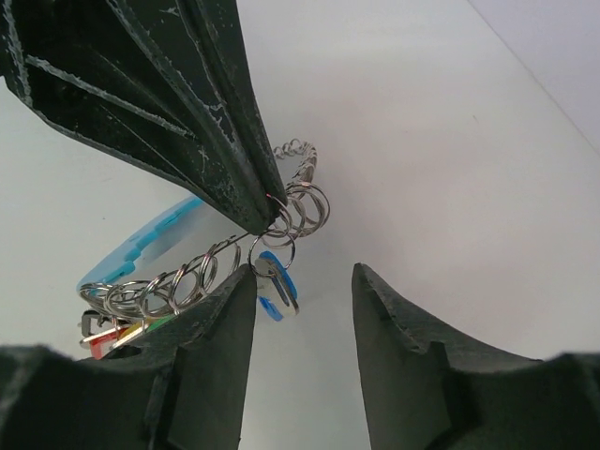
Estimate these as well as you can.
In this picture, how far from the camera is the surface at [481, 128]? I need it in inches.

Around 17.9 inches.

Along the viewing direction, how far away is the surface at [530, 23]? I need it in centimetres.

Roughly 54.2 centimetres.

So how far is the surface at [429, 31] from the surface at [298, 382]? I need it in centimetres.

Straight line: 47.7 centimetres.

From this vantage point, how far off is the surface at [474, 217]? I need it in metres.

Depth: 0.381 metres.

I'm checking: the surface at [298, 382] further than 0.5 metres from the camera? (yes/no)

no

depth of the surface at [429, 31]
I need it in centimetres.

Looks like 52.3 centimetres.

